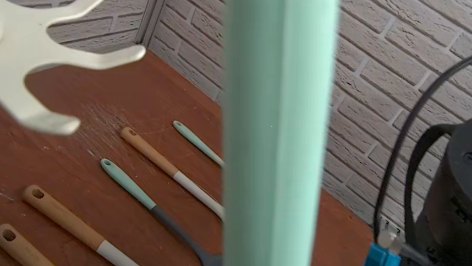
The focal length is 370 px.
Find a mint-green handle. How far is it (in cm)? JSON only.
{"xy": [110, 167], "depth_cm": 58.8}
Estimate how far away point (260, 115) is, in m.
0.046
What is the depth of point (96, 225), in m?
0.512
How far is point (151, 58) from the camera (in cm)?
89.6
